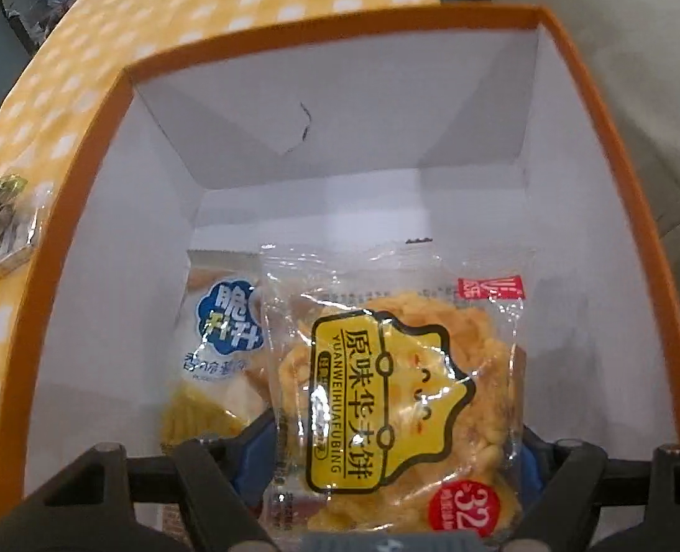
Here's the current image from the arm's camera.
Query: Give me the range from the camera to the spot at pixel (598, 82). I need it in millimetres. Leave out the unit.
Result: 395
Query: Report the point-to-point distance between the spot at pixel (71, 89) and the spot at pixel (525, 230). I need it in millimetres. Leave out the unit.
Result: 503
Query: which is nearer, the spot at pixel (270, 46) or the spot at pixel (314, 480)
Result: spot at pixel (314, 480)
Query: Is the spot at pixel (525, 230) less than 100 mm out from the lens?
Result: no
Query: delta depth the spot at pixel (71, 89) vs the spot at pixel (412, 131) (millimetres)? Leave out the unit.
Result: 195
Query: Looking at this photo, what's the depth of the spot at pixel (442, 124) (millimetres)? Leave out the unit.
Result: 243
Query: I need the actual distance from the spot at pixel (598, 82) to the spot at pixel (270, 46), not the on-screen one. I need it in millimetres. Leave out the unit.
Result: 364
